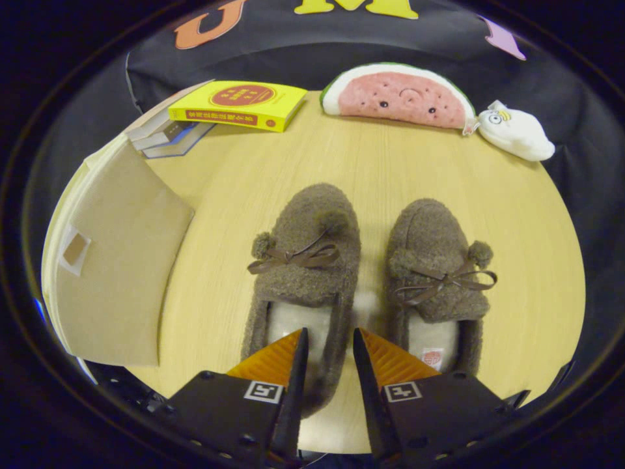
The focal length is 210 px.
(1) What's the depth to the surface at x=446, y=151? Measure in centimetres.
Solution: around 28.2cm
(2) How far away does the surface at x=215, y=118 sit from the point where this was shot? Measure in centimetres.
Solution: around 31.4cm
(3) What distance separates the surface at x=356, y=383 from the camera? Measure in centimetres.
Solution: around 14.3cm
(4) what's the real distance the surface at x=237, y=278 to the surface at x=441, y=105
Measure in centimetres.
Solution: around 45.3cm
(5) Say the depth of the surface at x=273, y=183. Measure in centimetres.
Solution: around 28.2cm
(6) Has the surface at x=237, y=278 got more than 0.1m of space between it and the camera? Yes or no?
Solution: yes
